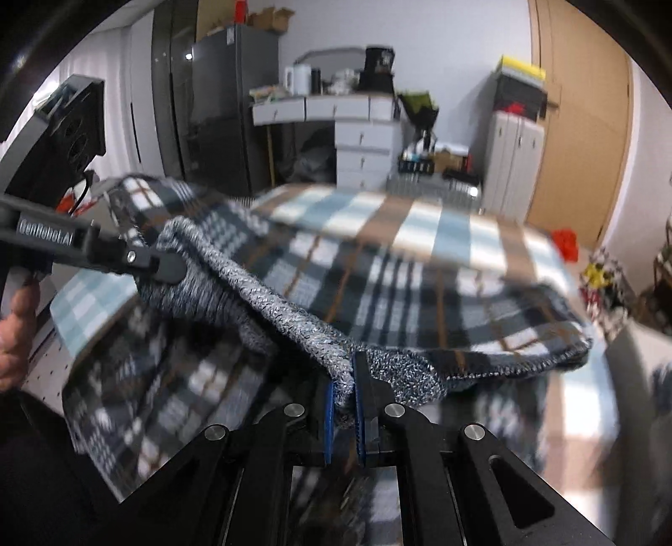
The distance from the camera to the white drawers at (366,142) comes out to 47 inches.
In the real scene, the white drawers at (366,142) and the checked bed cover at (378,218) are separated by 40 inches, point to point.
The distance from the camera to the checked bed cover at (378,218) is 17 inches.
The 3D distance between pixel (257,75) and pixel (425,393) comes to 77 inches.
